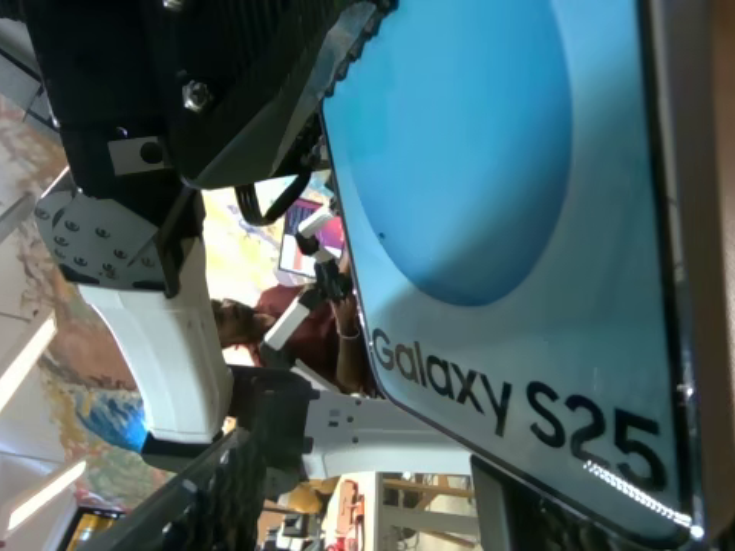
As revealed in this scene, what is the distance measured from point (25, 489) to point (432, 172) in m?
4.785

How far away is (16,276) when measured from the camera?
119.92 inches

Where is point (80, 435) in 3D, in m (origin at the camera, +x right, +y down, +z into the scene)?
(-2.176, 1.215, 3.795)

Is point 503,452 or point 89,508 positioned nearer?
point 503,452

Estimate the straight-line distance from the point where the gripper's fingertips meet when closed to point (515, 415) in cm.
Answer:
3.8

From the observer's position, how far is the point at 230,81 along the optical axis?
10.5 cm

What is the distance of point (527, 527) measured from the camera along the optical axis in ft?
0.256

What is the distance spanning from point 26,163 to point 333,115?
314.2cm

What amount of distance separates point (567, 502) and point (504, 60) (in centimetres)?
5.4

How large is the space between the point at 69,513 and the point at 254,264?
3100 millimetres

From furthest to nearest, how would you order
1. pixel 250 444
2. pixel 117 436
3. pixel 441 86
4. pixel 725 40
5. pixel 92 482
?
1. pixel 92 482
2. pixel 117 436
3. pixel 725 40
4. pixel 250 444
5. pixel 441 86

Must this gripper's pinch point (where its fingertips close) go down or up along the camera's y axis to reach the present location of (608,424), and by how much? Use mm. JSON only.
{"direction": "up", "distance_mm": 19}

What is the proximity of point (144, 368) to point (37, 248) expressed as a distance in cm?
319.0

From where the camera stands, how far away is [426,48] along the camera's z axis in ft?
0.205

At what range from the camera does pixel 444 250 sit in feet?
0.231

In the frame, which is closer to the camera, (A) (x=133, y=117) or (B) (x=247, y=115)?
(B) (x=247, y=115)

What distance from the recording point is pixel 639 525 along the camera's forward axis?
53 millimetres

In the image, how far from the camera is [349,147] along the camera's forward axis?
0.289 ft

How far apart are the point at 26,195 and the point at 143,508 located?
3265 mm

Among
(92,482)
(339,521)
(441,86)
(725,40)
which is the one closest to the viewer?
(441,86)

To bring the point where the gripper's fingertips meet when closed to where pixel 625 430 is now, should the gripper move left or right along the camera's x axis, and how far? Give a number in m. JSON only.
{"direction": "right", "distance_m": 0.025}

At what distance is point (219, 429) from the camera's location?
39.2cm

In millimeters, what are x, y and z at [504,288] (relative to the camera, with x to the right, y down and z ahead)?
(17, 2, 61)

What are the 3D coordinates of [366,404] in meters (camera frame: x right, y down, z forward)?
(0.000, 0.110, 0.423)

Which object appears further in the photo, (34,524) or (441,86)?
(34,524)

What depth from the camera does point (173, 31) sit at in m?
0.105

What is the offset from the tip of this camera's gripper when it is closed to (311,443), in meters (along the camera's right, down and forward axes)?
(-0.046, 0.100, 0.305)
